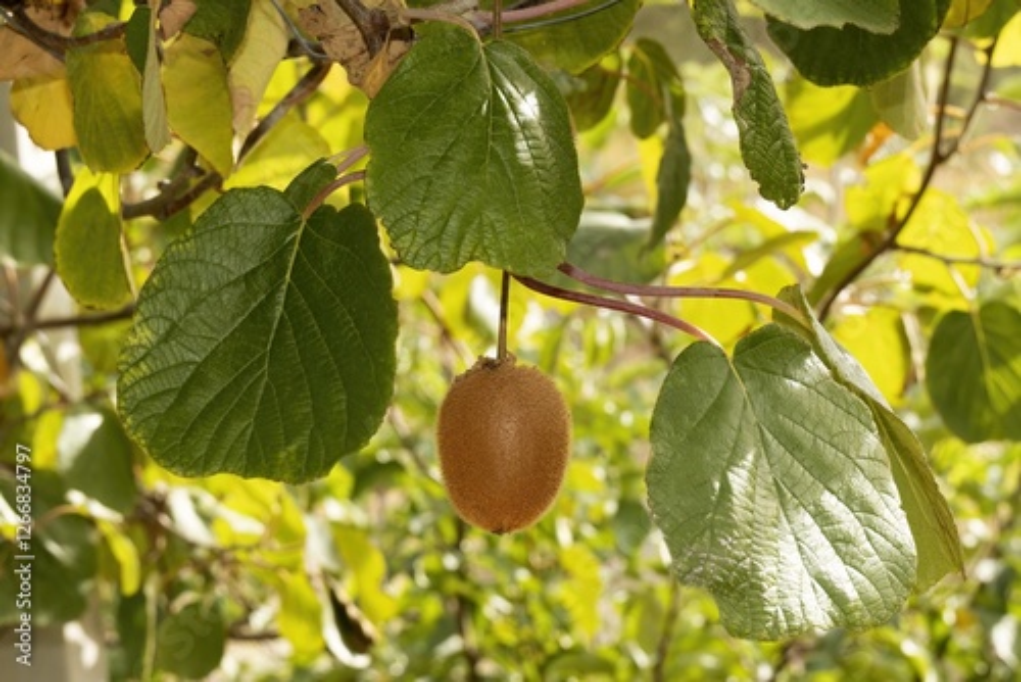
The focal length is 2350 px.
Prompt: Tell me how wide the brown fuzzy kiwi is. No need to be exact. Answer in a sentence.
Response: I'd say 5 cm.

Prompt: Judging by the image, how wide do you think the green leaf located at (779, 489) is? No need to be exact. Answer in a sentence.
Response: I'd estimate 11 cm.

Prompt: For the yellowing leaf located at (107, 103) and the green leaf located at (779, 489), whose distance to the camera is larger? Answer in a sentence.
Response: That's the yellowing leaf.

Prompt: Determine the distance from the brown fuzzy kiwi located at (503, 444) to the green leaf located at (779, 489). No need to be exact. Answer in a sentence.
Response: The distance is about 11 cm.

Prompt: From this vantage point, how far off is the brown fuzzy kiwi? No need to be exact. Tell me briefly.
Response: 86 cm.

